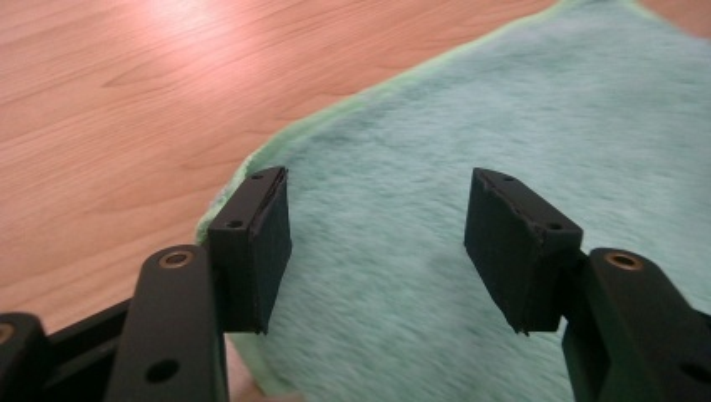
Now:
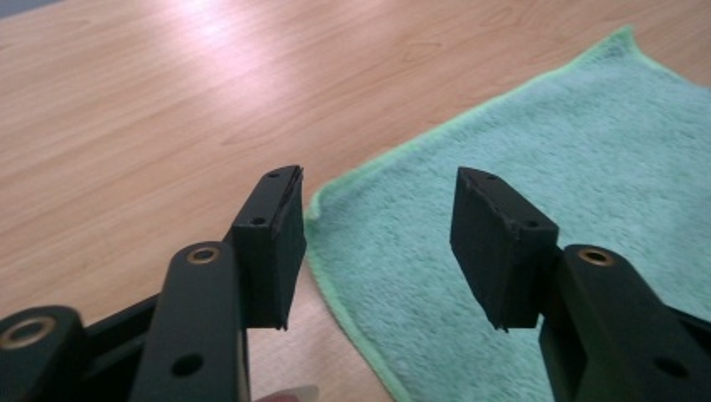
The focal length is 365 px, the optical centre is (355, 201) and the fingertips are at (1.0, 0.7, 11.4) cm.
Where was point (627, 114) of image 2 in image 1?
[616, 72]
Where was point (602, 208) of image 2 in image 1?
[589, 188]
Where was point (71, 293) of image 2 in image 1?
out of view
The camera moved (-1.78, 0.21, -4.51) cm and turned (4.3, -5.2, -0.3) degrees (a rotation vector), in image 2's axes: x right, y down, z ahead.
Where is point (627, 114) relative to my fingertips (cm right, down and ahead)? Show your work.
In image 1: (616, 72)
Lens distortion: small
Corrected for the turn = (616, 72) rotated by (-4.3, 5.2, 0.3) degrees = (663, 95)
Shift in x = 663 - 627 = 36 px
Pixels from centre = 663 - 355 = 308 px
Depth = (focal length * move right - pixels from centre * move ahead) / shift = (365 * (-1.78) - 308 * (-4.51)) / 36 = (-649.7 - (-1389.08)) / 36 = 739.38 / 36 = 20.5 cm
Right of the camera = (x - centre x) * depth / focal length = (627 - 355) * 20.5 / 365 = 15.3 cm
Down from the camera = (y - centre y) * depth / focal length = (114 - 201) * 20.5 / 365 = -4.9 cm
Offset = (right, down, depth) - fingertips = (15.3, -4.9, 20.5) - (1.0, 0.7, 11.4) = (14.3, -5.6, 9.1) cm
Would the fingertips close on that exact spot? no
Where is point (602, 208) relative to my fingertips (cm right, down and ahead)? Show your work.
In image 1: (589, 188)
Lens distortion: small
Corrected for the turn = (589, 188) rotated by (-4.3, 5.2, 0.3) degrees = (639, 217)
Shift in x = 639 - 602 = 37 px
Pixels from centre = 639 - 355 = 284 px
Depth = (focal length * move right - pixels from centre * move ahead) / shift = (365 * (-1.78) - 284 * (-4.51)) / 37 = (-649.7 - (-1280.84)) / 37 = 631.14 / 37 = 17.1 cm
Right of the camera = (x - centre x) * depth / focal length = (602 - 355) * 17.1 / 365 = 11.6 cm
Down from the camera = (y - centre y) * depth / focal length = (208 - 201) * 17.1 / 365 = 0.3 cm
Offset = (right, down, depth) - fingertips = (11.6, 0.3, 17.1) - (1.0, 0.7, 11.4) = (10.6, -0.4, 5.7) cm
Would the fingertips close on that exact spot? no
